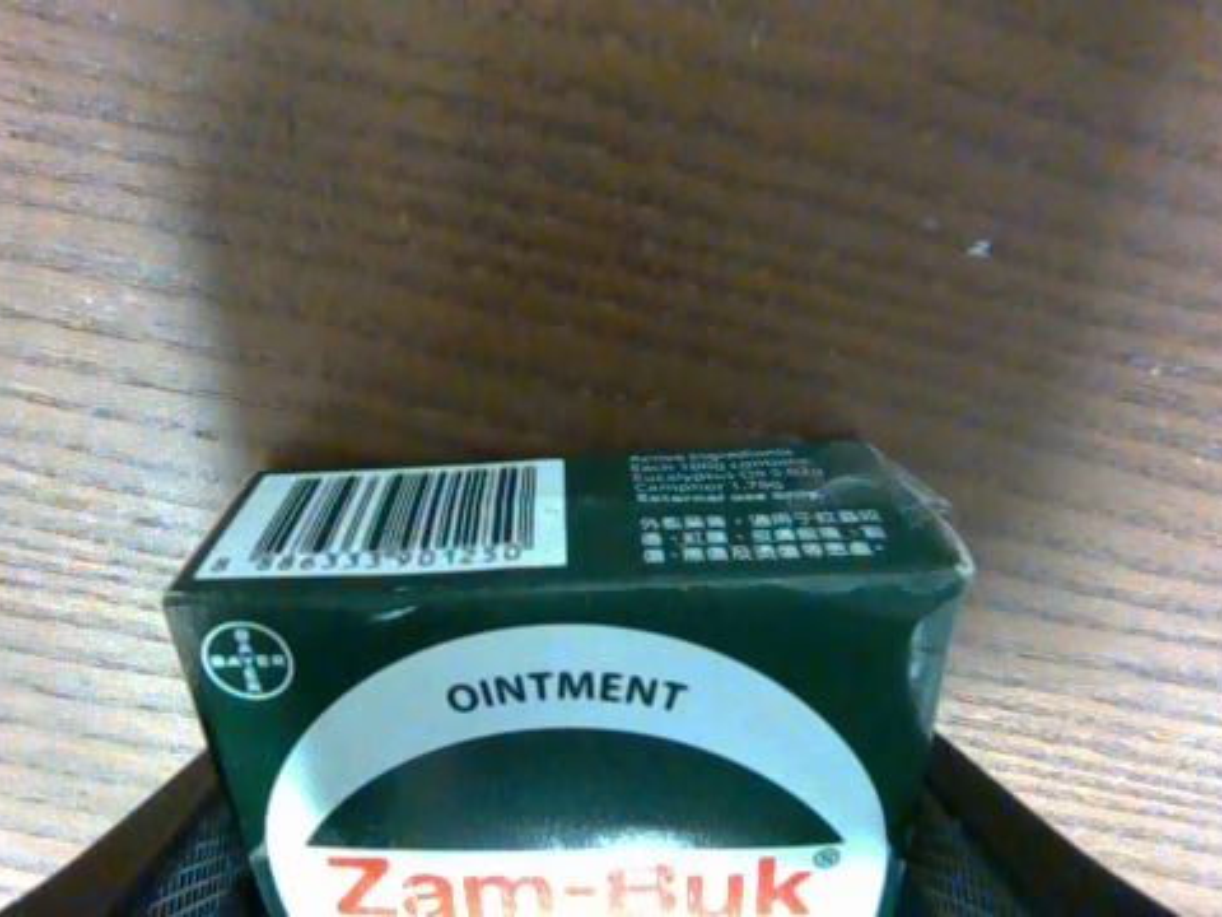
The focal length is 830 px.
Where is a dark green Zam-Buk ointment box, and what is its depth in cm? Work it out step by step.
Position in the image: (563, 673)
Edge pixels: (189, 678), (938, 678)
Size in the image = 938 − 189 = 749 px
Real size ≈ 5.8 cm
Depth = focal length × real size / size in the image = 830 × 5.8 / 749 = 6.4 cm
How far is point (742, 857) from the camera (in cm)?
6.9
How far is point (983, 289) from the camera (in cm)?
7.7
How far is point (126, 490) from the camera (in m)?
0.088
